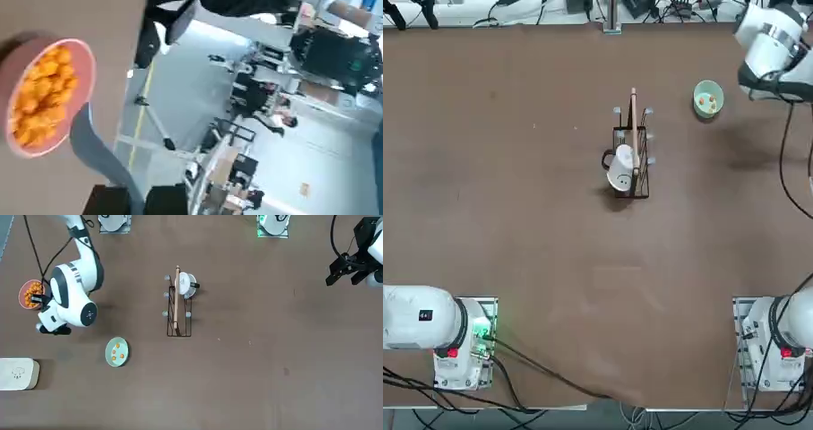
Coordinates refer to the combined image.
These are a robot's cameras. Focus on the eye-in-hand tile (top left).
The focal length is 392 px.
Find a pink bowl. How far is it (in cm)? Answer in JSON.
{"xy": [40, 95], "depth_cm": 43.2}
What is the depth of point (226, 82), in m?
6.39
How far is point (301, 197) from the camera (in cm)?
657.1
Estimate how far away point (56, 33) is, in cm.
47.7
